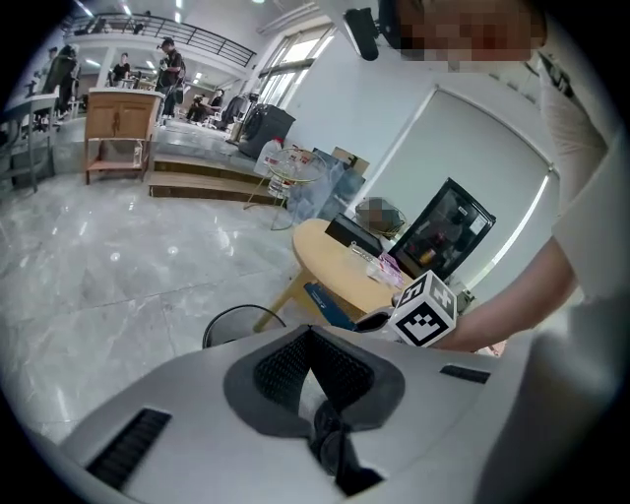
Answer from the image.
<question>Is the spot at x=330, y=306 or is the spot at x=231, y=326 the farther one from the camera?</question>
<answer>the spot at x=231, y=326</answer>
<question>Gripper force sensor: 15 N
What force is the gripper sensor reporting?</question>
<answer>15 N</answer>
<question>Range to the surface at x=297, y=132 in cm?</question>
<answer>221.3 cm</answer>
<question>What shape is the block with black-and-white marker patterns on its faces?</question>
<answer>A cube</answer>
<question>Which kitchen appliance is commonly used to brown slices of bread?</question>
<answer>A toaster</answer>
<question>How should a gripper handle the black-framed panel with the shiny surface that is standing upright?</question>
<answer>Gently, holding it by the frame</answer>
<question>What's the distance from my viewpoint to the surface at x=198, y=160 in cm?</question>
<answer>119.5 cm</answer>
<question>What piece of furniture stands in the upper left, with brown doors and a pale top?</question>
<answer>A wooden cabinet</answer>
